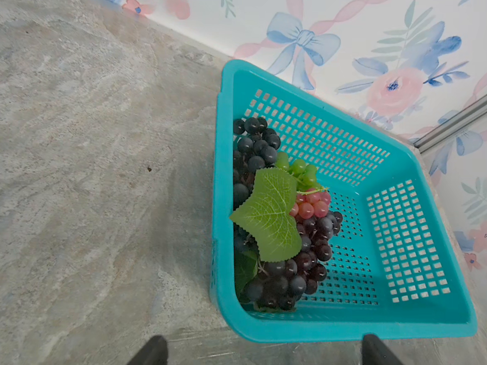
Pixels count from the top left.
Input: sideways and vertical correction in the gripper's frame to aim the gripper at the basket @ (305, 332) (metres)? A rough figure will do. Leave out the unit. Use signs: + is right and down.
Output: 0.03, 0.09
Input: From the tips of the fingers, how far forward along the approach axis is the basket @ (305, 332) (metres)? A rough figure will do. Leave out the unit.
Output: 0.07
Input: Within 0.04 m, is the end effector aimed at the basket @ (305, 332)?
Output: No.
